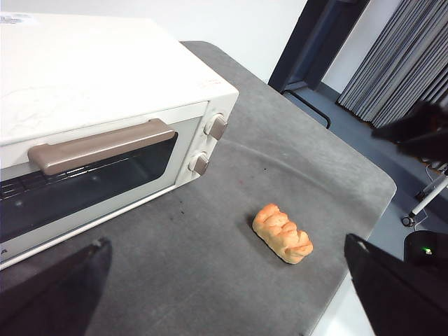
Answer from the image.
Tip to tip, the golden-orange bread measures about 103 millimetres.
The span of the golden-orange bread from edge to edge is 58 millimetres.
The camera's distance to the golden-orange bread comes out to 516 millimetres.
